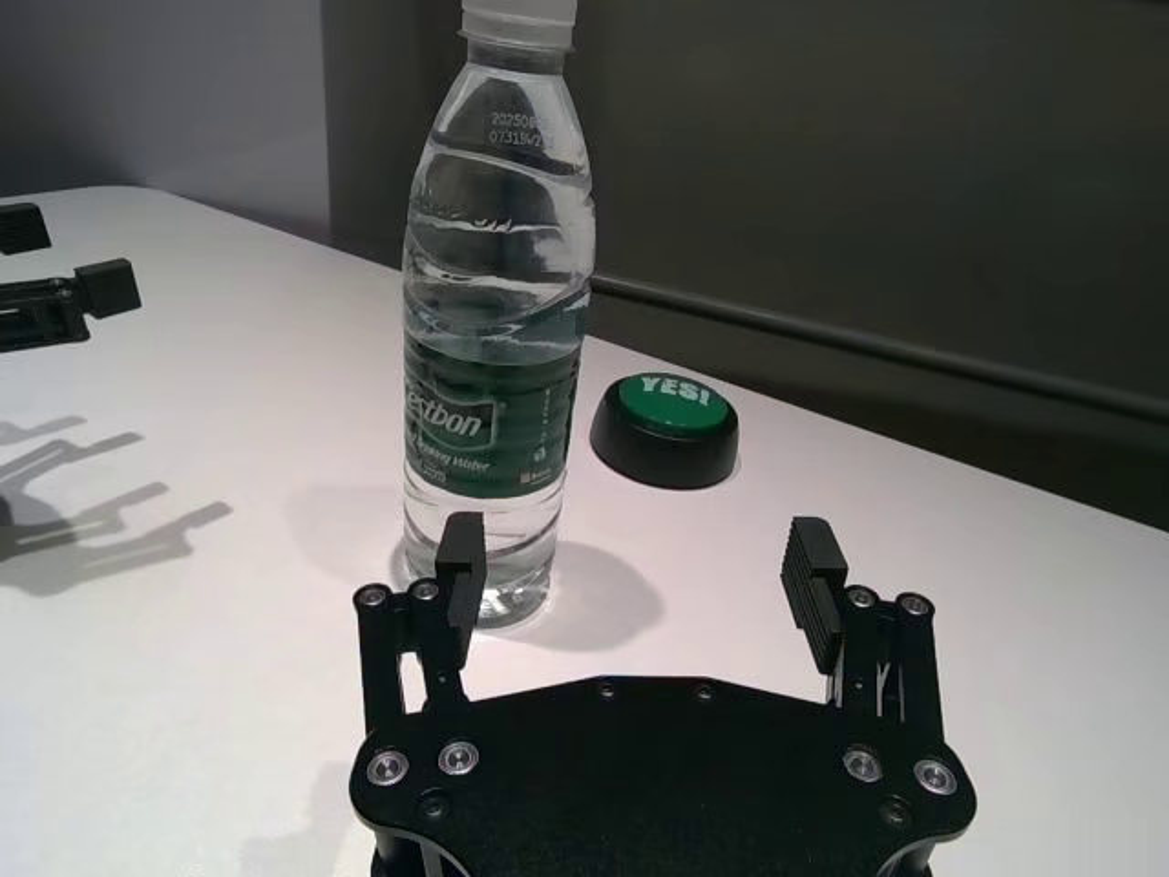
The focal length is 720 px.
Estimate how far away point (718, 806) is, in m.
0.097
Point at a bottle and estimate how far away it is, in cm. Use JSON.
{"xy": [501, 229], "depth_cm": 22.1}
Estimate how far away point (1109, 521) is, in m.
0.444
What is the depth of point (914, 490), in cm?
44.5
